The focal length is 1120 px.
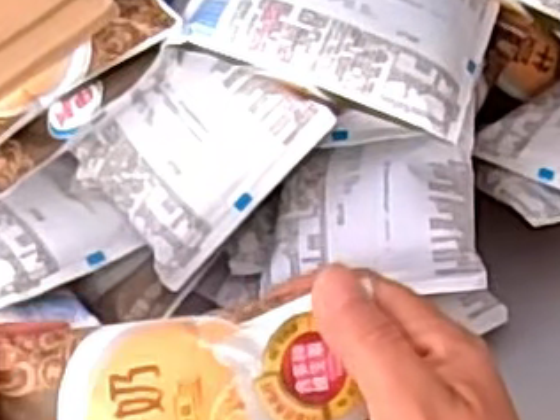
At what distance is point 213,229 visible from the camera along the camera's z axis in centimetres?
48.3

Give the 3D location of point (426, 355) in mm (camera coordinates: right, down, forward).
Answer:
(47, 46, 359)

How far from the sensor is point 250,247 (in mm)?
512

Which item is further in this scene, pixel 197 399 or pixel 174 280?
pixel 174 280

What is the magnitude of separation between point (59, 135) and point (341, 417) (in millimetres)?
199

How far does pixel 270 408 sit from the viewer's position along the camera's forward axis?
36.4cm

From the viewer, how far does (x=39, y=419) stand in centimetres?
36.6

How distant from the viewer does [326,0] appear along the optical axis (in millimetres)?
479

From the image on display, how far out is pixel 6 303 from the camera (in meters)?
0.478

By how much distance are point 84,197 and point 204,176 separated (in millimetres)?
70

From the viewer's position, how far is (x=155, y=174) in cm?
48.9

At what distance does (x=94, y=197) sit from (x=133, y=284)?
0.151 feet

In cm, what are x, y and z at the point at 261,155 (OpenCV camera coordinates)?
(-0.8, -2.3, 47.9)

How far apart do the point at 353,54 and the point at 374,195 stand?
2.56 inches

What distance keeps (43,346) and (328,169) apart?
0.593ft

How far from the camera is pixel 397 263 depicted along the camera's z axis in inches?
18.89

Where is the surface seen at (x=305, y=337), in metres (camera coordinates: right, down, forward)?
(0.009, 0.042, 0.370)

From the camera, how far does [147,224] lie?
0.489 m

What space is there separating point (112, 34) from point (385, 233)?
0.473ft
